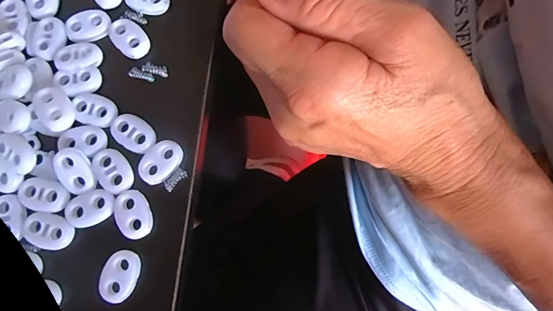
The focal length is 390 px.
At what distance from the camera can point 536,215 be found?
0.155 metres

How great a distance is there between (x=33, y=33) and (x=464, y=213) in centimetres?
22.5

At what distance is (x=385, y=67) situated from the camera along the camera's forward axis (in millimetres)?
136

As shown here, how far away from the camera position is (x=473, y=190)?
0.529ft

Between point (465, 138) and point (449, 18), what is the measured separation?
0.121m

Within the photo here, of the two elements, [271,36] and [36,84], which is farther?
[36,84]

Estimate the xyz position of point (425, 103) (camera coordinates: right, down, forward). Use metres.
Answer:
(0.055, -0.019, 0.143)

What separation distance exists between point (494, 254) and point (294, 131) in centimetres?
11.5

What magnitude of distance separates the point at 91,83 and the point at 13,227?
76mm

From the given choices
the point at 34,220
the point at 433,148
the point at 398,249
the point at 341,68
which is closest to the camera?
the point at 341,68

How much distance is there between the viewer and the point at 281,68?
14.1cm

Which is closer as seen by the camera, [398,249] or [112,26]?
[112,26]

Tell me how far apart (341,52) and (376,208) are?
17.4cm

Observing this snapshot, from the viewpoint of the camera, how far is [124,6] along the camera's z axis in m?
0.202

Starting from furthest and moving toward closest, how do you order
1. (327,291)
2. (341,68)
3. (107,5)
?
(327,291), (107,5), (341,68)

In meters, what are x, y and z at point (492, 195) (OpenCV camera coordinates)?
(0.089, 0.016, 0.159)

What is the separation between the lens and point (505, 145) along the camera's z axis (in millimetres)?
155

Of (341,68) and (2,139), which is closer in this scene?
(341,68)

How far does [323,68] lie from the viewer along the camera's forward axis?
13.5 cm

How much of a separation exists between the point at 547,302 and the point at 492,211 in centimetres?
5.5

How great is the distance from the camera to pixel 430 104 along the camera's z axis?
0.469ft

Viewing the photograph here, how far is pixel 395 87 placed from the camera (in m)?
0.138

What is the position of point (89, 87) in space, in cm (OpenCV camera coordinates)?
(-9.2, -3.3, 19.0)
